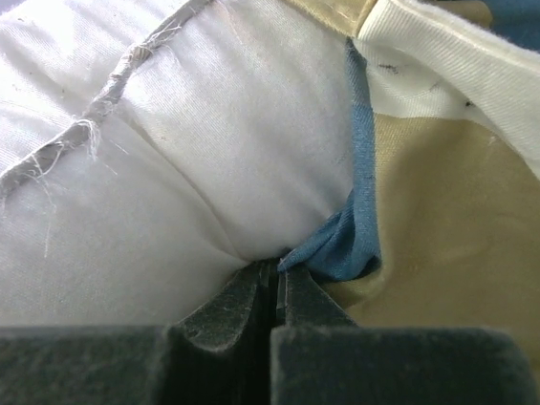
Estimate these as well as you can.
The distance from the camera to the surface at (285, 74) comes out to 12.1 cm.
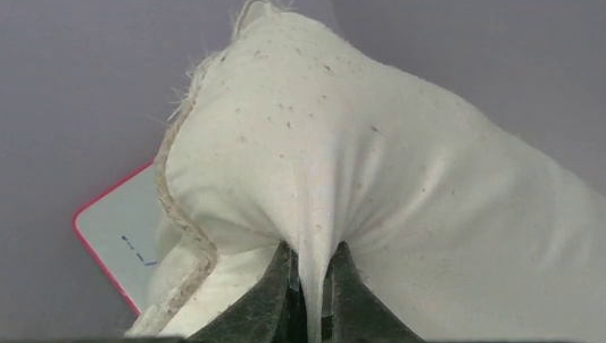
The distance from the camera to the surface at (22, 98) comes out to 65.9 cm.
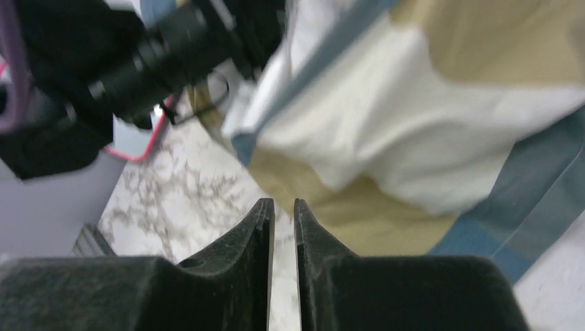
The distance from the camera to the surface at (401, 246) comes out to 25.8 cm.
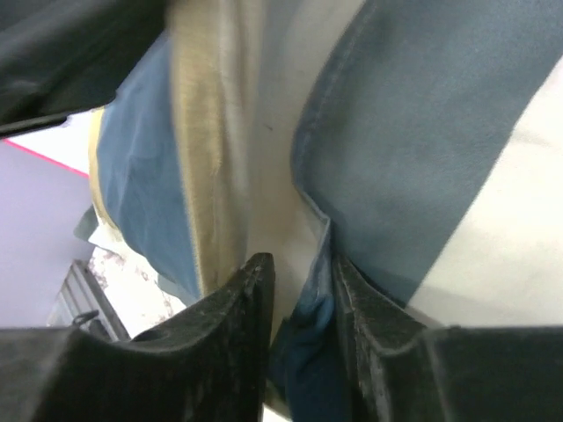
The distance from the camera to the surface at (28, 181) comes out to 70.0 cm.
